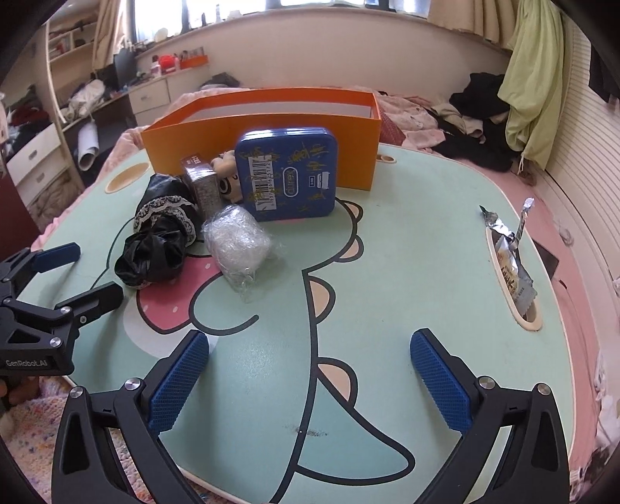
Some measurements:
Prompt: depth from camera for the orange box seen at (265, 119)
(in inches)
Response: ~6.4 inches

Prompt: camera-to-pixel (380, 198) minus camera-to-worktop seen at (388, 271) in inches?
Response: ~2.0 inches

Prompt: Camera distance of pixel (449, 135) in inches?
Response: ~28.7 inches

Prompt: distance from camera to the desk seen at (407, 271) in inches?
Response: ~5.8 inches

Prompt: Which is nearer to the camera, would you say: pixel (251, 100) or pixel (240, 302)?
Response: pixel (240, 302)

